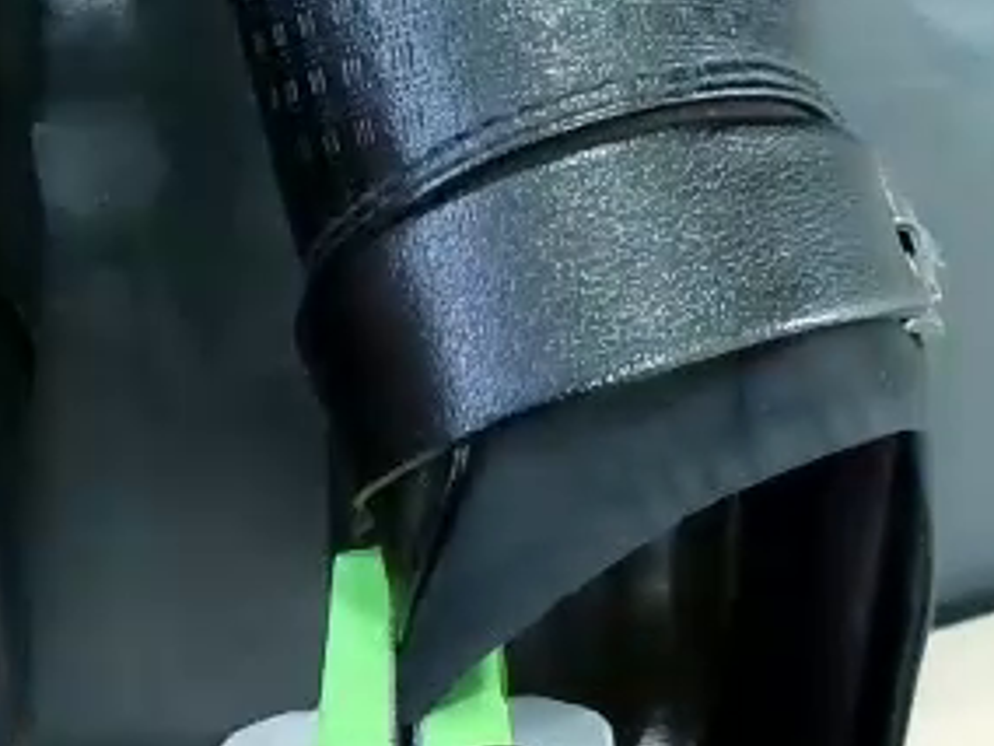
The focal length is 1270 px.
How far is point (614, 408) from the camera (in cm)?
11.2
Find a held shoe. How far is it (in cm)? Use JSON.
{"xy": [579, 19], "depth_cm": 11.6}
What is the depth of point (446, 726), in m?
0.120
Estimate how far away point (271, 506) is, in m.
0.253
